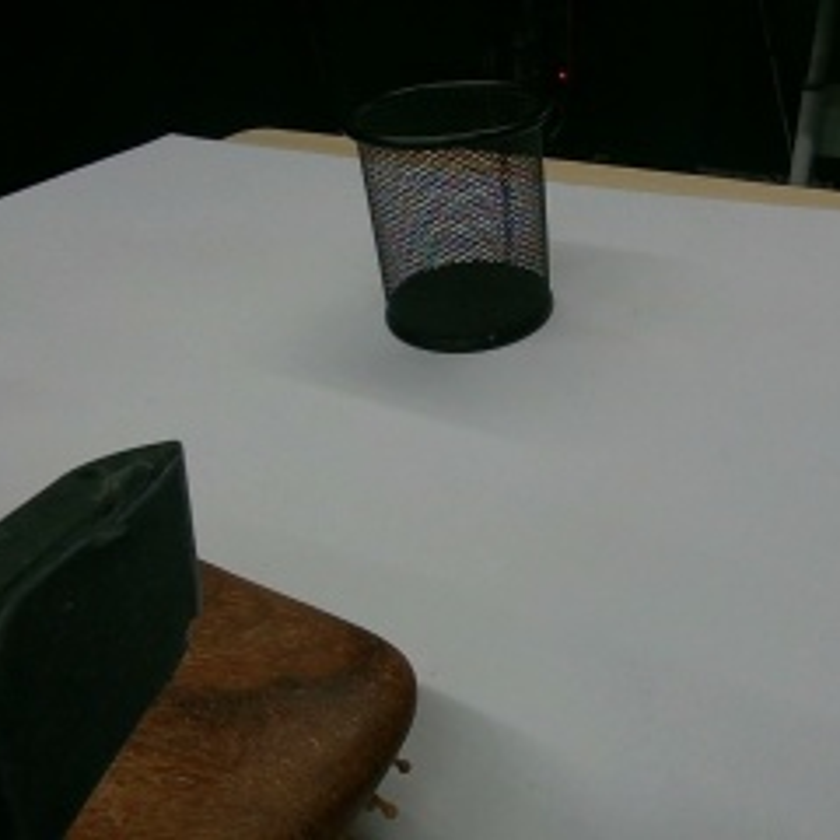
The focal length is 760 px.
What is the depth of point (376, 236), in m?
0.343
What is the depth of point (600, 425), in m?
0.297
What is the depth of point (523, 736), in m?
0.196
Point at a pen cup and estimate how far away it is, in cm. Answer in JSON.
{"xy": [463, 183], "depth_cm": 30.1}
